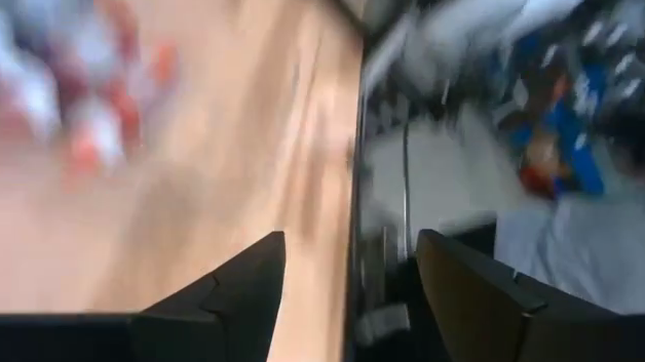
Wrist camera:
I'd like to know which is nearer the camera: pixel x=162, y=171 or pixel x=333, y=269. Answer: pixel x=162, y=171
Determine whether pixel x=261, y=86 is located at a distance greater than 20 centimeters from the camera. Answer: yes
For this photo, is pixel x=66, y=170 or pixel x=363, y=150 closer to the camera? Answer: pixel x=66, y=170
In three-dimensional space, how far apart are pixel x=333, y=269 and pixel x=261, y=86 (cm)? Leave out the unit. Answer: 22.3
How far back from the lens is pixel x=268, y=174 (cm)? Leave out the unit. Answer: 34.6
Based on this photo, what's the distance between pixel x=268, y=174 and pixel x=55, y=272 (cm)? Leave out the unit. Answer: 19.1
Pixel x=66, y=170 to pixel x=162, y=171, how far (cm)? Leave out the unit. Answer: 6.3
